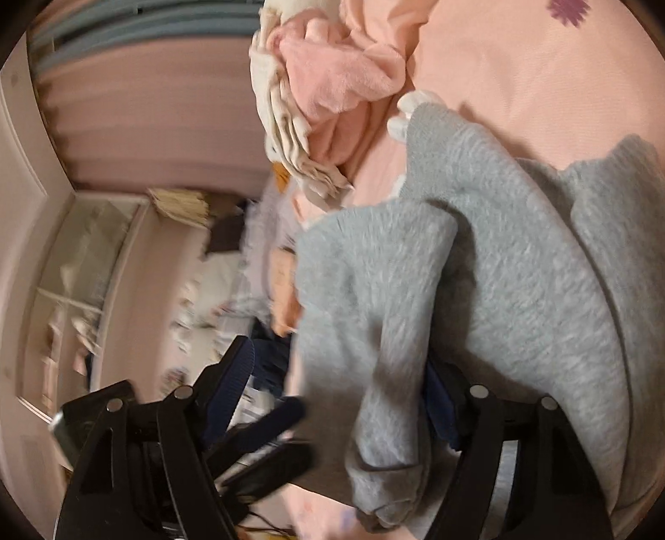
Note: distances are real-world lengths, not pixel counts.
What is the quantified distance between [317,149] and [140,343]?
1.71m

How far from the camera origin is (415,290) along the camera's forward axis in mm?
94

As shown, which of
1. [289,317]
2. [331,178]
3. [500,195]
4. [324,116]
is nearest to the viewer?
[500,195]

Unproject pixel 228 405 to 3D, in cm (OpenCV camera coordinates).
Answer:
(-3.8, 4.9, 8.0)

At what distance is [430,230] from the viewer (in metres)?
0.10

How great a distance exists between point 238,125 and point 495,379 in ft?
4.75

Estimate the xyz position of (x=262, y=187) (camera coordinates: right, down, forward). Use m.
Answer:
(-0.445, -0.528, 1.565)

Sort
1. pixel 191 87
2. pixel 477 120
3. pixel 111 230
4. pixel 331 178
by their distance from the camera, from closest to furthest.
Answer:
pixel 477 120, pixel 331 178, pixel 191 87, pixel 111 230

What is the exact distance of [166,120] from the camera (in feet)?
3.40

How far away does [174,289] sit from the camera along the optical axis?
1.48 meters

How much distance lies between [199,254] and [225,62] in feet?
3.88

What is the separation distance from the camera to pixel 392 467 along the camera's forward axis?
79 millimetres

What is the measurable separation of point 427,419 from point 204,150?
160.0 centimetres

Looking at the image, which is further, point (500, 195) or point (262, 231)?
point (262, 231)

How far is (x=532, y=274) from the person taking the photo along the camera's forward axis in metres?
0.07

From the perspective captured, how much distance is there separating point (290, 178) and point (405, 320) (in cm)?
71.8

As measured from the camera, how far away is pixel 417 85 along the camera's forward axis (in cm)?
18.5

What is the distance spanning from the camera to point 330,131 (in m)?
0.27

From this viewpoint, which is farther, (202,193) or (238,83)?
(202,193)

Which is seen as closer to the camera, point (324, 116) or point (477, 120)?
point (477, 120)

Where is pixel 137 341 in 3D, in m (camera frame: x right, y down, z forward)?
(-1.274, 0.467, 1.312)

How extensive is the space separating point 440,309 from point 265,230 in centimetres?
98.8

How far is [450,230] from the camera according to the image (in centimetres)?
9.2
